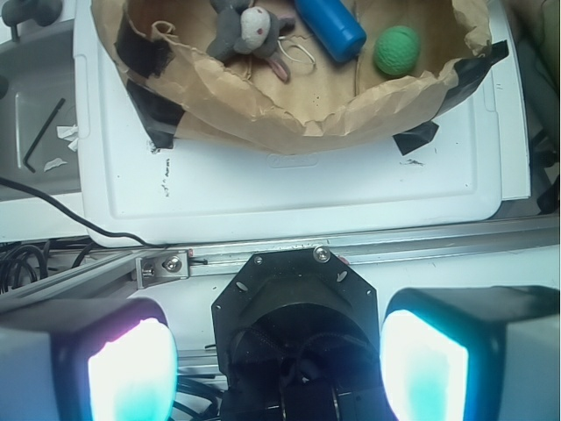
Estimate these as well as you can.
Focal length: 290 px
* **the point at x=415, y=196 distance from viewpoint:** 285 millimeters
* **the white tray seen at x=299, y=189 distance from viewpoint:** 289 millimeters
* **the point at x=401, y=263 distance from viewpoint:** 286 millimeters
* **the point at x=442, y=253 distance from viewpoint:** 282 millimeters
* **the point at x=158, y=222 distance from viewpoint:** 293 millimeters
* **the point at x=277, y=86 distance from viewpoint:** 289 millimeters
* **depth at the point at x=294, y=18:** 277 millimeters
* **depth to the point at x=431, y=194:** 285 millimeters
